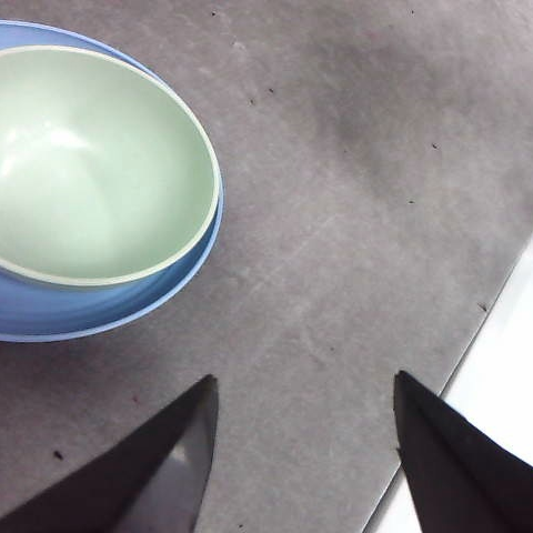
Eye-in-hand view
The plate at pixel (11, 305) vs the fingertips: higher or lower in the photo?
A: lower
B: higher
B: higher

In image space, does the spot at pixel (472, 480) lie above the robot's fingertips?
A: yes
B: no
B: no

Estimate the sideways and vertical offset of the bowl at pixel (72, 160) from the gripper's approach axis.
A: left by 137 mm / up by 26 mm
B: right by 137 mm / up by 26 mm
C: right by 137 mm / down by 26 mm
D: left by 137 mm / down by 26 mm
A: left by 137 mm / up by 26 mm

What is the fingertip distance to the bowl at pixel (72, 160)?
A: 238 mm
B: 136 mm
A: 238 mm

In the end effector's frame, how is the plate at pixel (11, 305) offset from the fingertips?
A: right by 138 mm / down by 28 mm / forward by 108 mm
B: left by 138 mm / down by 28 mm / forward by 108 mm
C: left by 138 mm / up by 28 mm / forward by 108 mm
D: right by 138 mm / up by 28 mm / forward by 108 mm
B: left by 138 mm / down by 28 mm / forward by 108 mm

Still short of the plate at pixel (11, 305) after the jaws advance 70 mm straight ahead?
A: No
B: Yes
B: Yes

